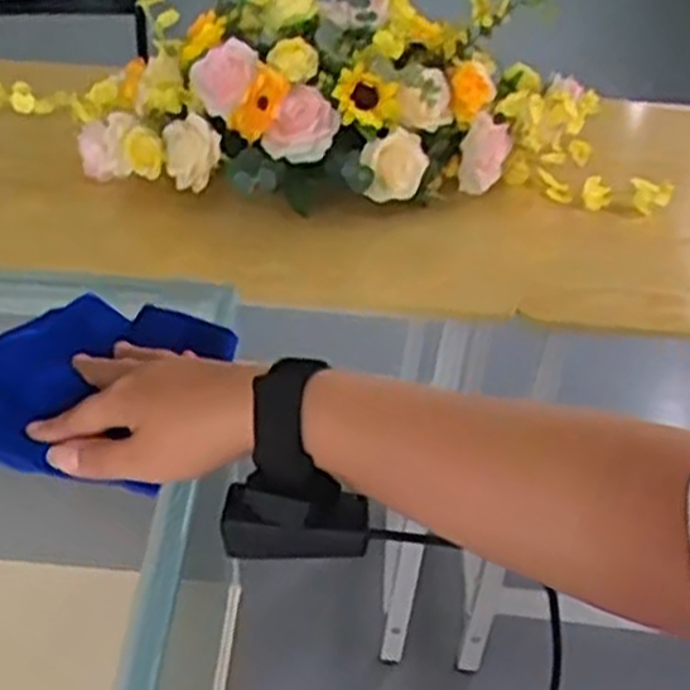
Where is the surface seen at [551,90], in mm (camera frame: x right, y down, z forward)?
(248, -306, 1259)

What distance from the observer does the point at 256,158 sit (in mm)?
1174

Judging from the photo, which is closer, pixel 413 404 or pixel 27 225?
pixel 413 404

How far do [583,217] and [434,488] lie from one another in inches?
35.78

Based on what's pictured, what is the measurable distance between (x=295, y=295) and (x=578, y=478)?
785 millimetres

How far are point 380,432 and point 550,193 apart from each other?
0.913 m

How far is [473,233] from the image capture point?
4.017ft

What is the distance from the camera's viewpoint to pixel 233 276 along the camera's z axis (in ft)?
3.950

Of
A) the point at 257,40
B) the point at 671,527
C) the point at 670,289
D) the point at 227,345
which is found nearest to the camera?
the point at 671,527

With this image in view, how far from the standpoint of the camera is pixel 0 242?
129.4cm

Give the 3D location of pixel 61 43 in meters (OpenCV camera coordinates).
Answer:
(-0.561, -0.597, 1.981)

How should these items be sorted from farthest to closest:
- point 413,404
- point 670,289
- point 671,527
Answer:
point 670,289 > point 413,404 > point 671,527

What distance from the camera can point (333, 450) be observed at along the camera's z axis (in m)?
0.447

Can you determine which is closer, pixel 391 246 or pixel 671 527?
pixel 671 527

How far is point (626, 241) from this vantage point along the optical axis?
1.238m

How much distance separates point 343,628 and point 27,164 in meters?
0.823

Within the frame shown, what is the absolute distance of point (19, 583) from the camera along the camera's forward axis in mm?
852

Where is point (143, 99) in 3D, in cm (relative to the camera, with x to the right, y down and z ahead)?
(-24.6, -30.0, 122.6)

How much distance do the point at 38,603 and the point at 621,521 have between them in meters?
0.608

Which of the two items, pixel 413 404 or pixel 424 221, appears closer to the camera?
pixel 413 404

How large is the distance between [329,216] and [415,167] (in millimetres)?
119

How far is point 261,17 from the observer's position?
1.242m

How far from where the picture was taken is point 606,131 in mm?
1282
